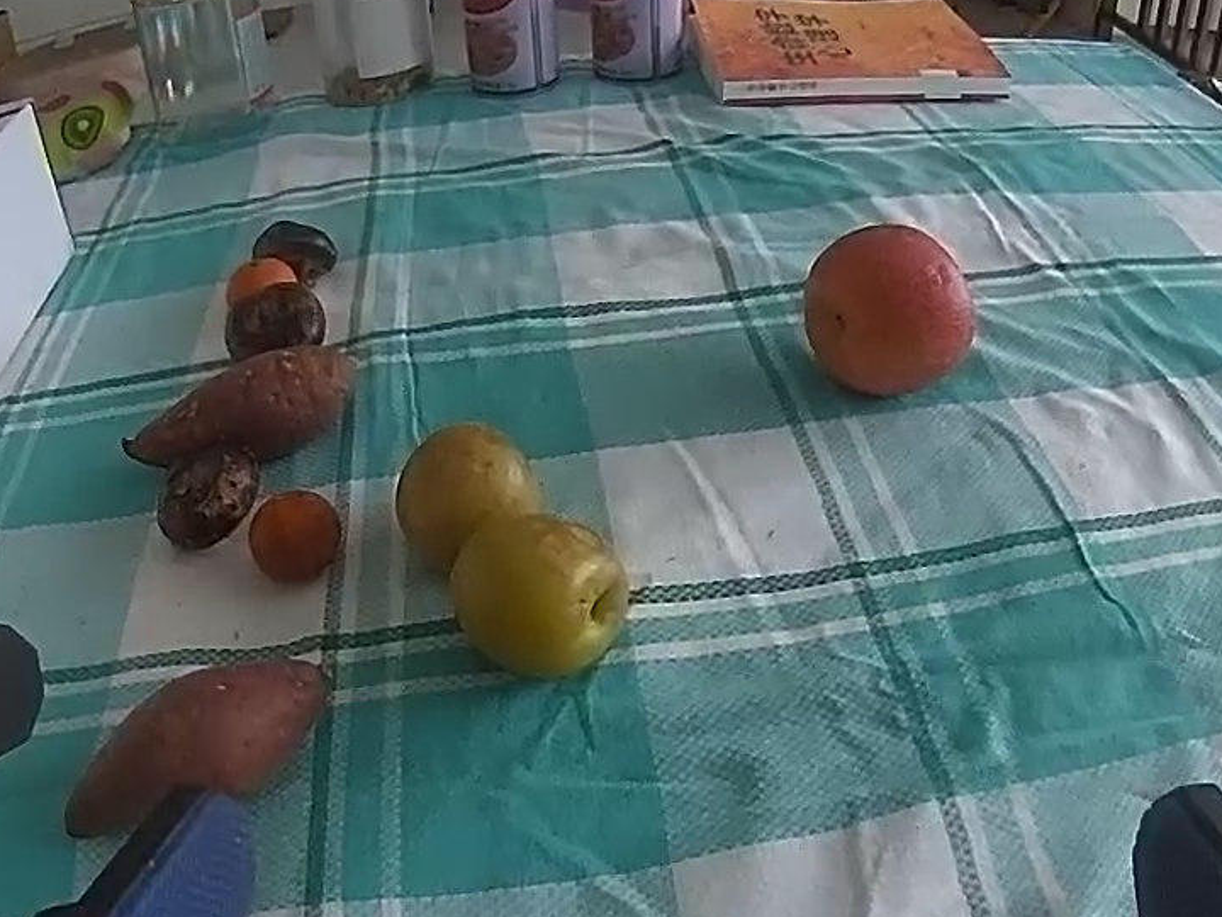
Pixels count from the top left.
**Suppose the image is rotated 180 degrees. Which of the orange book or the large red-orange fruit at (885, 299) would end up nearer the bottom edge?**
The orange book

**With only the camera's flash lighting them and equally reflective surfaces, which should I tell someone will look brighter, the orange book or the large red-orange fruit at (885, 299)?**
The large red-orange fruit

